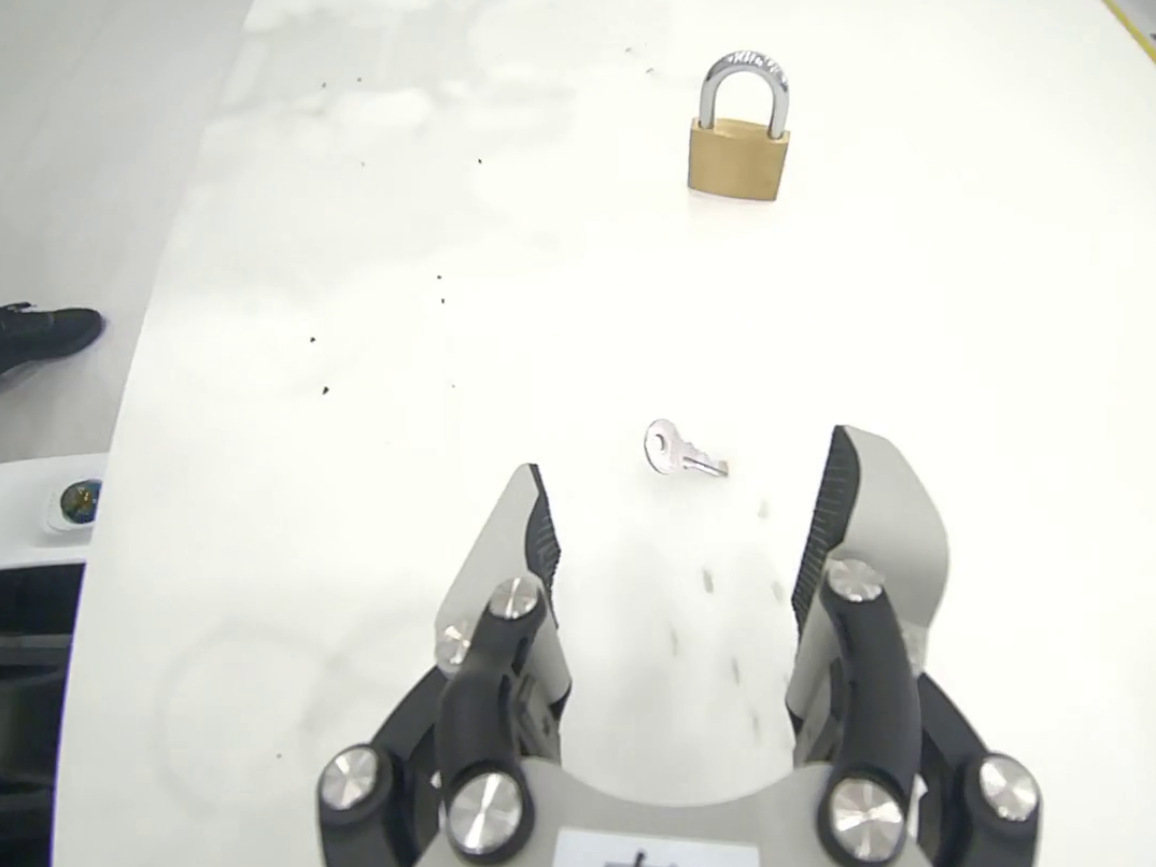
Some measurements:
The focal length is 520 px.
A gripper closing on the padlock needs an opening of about 4cm.
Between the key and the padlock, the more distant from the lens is the padlock.
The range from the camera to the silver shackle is 20cm.
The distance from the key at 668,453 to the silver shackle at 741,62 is 16cm.
